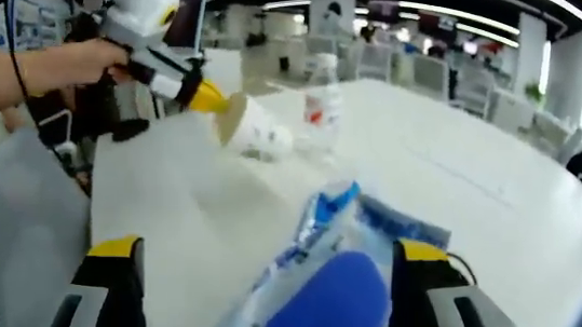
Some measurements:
the white paper cup located at (249,132) overall length: 85 mm.
required jaw opening for the white paper cup located at (249,132): 56 mm.
sensor-to-bottle located at (324,98) distance: 346 mm.
